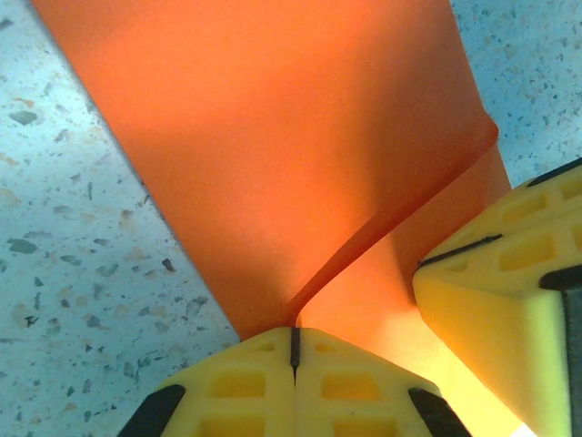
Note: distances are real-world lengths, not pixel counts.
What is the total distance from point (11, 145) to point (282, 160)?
57 mm

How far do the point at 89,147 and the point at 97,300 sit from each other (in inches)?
1.34

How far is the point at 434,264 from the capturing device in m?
0.087

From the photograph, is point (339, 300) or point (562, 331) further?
point (339, 300)

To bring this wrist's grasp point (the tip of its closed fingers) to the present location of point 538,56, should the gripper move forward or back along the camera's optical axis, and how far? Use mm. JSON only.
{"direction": "forward", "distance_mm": 22}

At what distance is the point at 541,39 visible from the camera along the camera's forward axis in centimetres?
11.5

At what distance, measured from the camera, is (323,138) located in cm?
9.2

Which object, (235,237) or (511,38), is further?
(511,38)

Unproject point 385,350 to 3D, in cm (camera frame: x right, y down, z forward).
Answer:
(2.7, 3.9, 10.3)

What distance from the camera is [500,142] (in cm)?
11.3

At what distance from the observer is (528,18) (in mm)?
113

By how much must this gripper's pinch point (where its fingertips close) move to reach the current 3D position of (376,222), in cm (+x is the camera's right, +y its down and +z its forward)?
(2.3, -3.3, 0.6)

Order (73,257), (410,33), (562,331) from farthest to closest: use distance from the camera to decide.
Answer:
(410,33) > (73,257) > (562,331)

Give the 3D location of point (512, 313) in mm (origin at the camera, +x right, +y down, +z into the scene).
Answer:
(38, 16, 60)

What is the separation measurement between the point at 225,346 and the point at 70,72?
0.071 m

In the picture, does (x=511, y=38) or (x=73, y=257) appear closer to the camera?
(x=73, y=257)

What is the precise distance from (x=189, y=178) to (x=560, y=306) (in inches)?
2.95

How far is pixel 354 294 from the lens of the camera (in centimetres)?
9.7

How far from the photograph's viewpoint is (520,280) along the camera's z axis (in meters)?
0.061

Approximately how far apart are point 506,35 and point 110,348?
143 mm

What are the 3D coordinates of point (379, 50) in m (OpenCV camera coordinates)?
(0.024, -0.045, 0.095)

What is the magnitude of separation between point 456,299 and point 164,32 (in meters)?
0.086

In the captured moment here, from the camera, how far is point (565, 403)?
0.060 meters

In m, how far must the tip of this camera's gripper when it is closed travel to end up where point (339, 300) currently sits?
0.017

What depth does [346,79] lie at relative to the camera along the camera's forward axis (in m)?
0.093

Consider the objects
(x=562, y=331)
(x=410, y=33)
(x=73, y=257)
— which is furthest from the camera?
(x=410, y=33)

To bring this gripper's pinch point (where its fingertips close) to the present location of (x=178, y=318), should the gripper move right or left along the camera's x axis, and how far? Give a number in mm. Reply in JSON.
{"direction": "left", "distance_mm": 28}
